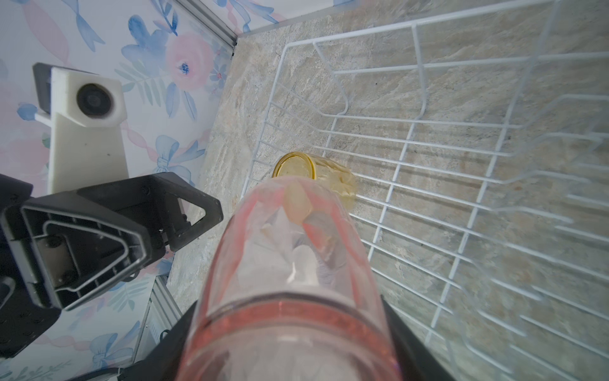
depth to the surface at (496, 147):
8.3 inches.
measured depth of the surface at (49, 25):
16.0 inches.
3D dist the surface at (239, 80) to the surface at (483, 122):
20.3 inches.
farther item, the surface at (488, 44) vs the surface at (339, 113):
The surface at (339, 113).
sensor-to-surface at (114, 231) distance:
4.6 inches.
